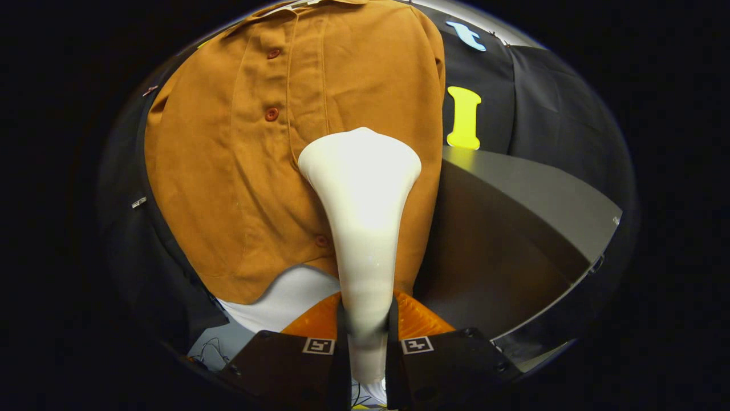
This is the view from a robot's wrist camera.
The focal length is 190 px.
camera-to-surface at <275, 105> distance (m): 0.132
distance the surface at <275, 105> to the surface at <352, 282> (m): 0.184
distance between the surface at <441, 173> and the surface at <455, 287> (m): 0.118
